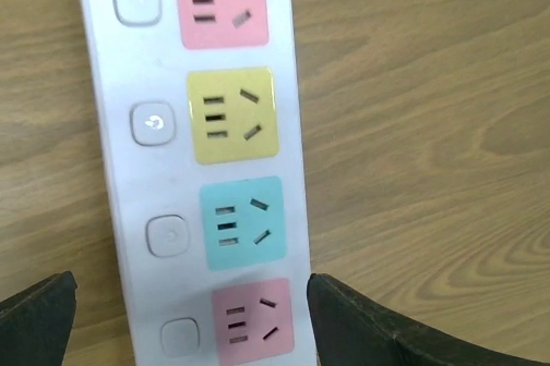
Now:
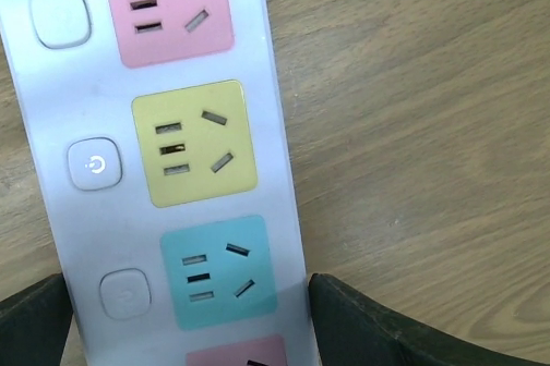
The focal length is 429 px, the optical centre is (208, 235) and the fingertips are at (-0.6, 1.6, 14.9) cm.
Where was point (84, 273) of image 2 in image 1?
[134, 216]
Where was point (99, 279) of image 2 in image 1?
[147, 221]
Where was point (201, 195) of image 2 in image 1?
[234, 157]
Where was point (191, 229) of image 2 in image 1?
[224, 184]
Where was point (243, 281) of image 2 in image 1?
[262, 231]
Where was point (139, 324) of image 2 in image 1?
[180, 261]
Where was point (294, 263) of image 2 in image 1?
[300, 218]
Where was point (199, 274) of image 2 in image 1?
[228, 222]
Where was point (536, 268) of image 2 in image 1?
[464, 243]
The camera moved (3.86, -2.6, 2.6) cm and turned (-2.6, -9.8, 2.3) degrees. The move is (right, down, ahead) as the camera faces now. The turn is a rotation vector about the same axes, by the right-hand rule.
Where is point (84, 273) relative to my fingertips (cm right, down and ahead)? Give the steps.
Same point in image 1: (134, 216)
Lens distortion: small
Corrected for the turn = (134, 216) rotated by (2.6, 9.8, -2.3) degrees = (207, 198)
Parallax in x = 207 - 84 = 123 px
Pixels from centre = 207 - 208 = -1 px
Depth = (focal length × move right - pixels from centre × move ahead) / parallax = (429 × 3.86 - (-1) × 2.6) / 123 = (1655.94 - (-2.6)) / 123 = 1658.54 / 123 = 13.5 cm
Right of the camera = (x - centre x) × depth / focal length = (84 - 208) × 13.5 / 429 = -3.9 cm
Down from the camera = (y - centre y) × depth / focal length = (273 - 235) × 13.5 / 429 = 1.2 cm
Offset = (right, down, depth) - fingertips = (-3.9, 1.2, 13.5) - (-0.6, 1.6, 14.9) = (-3.3, -0.4, -1.4) cm
Between the fingers? maybe
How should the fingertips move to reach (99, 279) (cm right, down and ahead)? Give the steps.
Same point in image 1: (147, 221)
Lens distortion: small
Corrected for the turn = (147, 221) rotated by (2.6, 9.8, -2.3) degrees = (220, 203)
Parallax in x = 220 - 99 = 121 px
Pixels from centre = 220 - 208 = 12 px
Depth = (focal length × move right - pixels from centre × move ahead) / parallax = (429 × 3.86 - 12 × 2.6) / 121 = (1655.94 - 31.2) / 121 = 1624.74 / 121 = 13.4 cm
Right of the camera = (x - centre x) × depth / focal length = (99 - 208) × 13.4 / 429 = -3.4 cm
Down from the camera = (y - centre y) × depth / focal length = (279 - 235) × 13.4 / 429 = 1.4 cm
Offset = (right, down, depth) - fingertips = (-3.4, 1.4, 13.4) - (-0.6, 1.6, 14.9) = (-2.8, -0.2, -1.5) cm
Between the fingers? maybe
